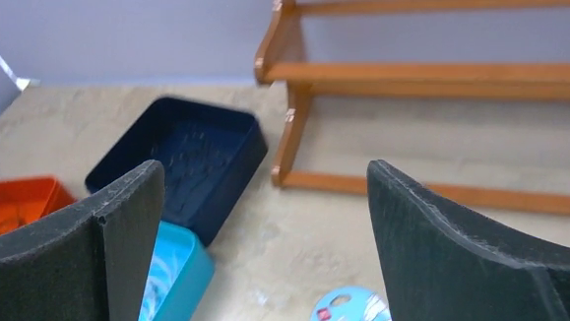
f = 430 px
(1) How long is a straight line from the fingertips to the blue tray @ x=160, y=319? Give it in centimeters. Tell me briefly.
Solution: Roughly 32.5 cm.
